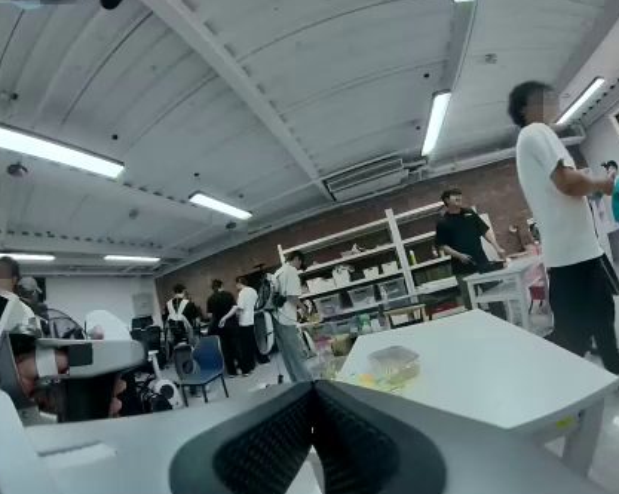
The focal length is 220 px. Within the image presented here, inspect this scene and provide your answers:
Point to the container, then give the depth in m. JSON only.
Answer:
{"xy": [394, 364], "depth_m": 0.520}

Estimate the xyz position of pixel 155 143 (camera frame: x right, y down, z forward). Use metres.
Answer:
(-1.641, -1.152, 2.085)

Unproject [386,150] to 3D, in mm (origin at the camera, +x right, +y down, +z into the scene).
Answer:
(1213, -1560, 3403)

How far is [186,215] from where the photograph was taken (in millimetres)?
3576

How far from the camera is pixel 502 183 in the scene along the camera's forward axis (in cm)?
339.6

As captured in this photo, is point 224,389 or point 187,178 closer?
point 224,389

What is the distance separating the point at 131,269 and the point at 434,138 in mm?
6721

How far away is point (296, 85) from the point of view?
195.8 centimetres

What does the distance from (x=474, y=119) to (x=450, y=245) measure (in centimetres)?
218.6

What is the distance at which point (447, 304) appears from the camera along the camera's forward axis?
3.100 m

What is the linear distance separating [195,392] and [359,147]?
4.281 meters

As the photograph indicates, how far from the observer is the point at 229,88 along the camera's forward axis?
1.791 metres

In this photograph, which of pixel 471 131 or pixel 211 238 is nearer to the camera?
pixel 471 131

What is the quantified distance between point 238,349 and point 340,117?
3504 millimetres

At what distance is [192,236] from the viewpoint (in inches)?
184.59

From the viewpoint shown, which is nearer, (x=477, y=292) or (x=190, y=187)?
(x=477, y=292)

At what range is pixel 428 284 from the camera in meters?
3.233

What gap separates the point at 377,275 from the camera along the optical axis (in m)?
3.505
